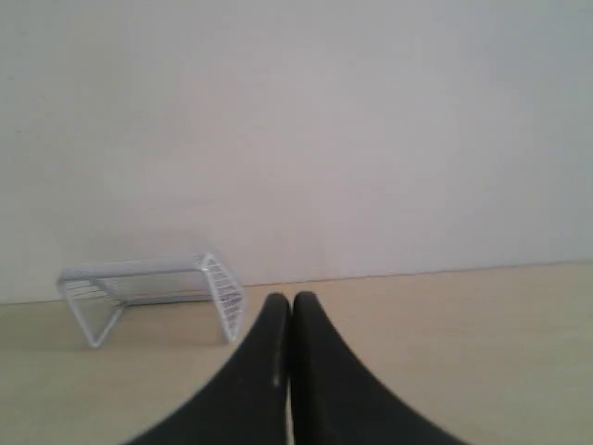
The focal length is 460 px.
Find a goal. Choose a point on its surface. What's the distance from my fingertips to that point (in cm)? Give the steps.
Where the fingertips would meet: pixel (293, 325), depth ≈ 12.0 cm
Goal: pixel (154, 297), depth ≈ 69.6 cm
Forward = object depth - fingertip depth = 69.6 - 12.0 = 57.6 cm
Right of the fingertips ≈ -21.3 cm
Down from the fingertips ≈ 10.9 cm
Straight-line distance = √(forward² + right² + down²) = √(57.6² + (-21.3)² + 10.9²) = 62.4 cm
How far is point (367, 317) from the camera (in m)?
0.60
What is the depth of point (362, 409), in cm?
6.8
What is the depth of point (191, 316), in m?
0.67
